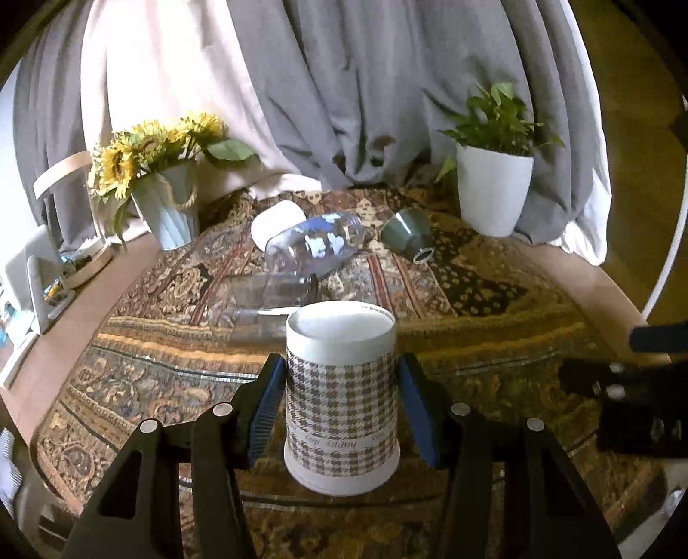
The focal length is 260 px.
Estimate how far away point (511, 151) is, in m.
0.32
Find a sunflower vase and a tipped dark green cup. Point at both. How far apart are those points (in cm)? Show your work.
Sunflower vase: at (168, 211), depth ≈ 39.9 cm
Tipped dark green cup: at (407, 234), depth ≈ 32.0 cm
Gap across the image ≈ 41.2 cm
Depth gap = 39.9 - 32.0 = 7.9 cm
Straight-line distance = √(gap across the image² + depth gap²) = √(41.2² + 7.9²) = 42.0 cm
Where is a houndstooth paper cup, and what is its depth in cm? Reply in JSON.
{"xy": [341, 396], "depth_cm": 9.9}
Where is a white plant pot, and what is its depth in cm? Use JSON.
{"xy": [493, 194], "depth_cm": 35.0}
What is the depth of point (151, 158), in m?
0.29
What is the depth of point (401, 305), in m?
0.28
